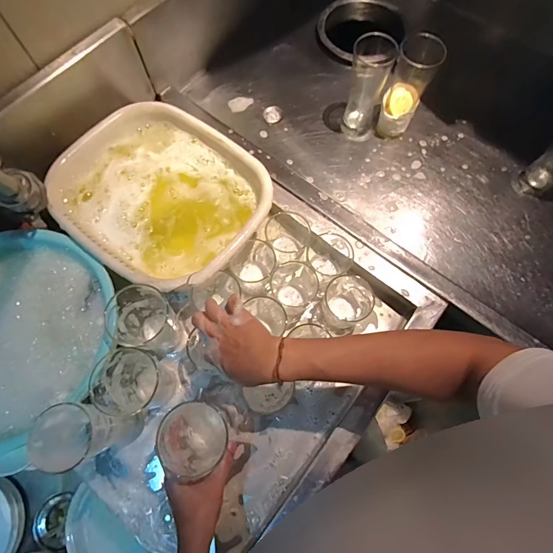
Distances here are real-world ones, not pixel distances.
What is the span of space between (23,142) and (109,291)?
0.298 meters

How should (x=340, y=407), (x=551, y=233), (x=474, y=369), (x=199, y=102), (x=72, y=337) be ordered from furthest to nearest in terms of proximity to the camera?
(x=199, y=102), (x=551, y=233), (x=340, y=407), (x=72, y=337), (x=474, y=369)

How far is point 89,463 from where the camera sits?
21.36 inches

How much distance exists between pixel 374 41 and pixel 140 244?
529 mm

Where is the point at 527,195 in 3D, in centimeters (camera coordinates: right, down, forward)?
(50.1, -16.2, 68.4)

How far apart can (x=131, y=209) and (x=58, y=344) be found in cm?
24.0

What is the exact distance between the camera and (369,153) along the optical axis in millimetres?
718

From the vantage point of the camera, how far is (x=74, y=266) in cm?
55.5

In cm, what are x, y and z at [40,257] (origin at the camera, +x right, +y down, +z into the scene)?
(-38.8, -3.1, 56.5)

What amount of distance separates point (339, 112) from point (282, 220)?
0.305 m

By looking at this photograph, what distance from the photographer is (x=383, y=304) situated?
62.9 centimetres

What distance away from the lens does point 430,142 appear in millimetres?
721

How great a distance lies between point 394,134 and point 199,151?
15.72 inches

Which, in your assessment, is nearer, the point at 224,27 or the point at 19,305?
the point at 19,305

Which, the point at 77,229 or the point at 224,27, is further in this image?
the point at 224,27

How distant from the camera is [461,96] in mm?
1219

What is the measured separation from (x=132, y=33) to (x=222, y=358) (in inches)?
23.06

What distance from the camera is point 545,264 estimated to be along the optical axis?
0.623 m

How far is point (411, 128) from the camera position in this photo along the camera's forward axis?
0.724 m

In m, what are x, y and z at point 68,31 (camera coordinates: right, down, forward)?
(-0.340, -0.402, 0.563)

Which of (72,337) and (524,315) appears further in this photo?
(524,315)

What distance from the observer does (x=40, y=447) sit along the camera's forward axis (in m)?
0.401

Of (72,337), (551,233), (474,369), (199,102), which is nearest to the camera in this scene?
(474,369)
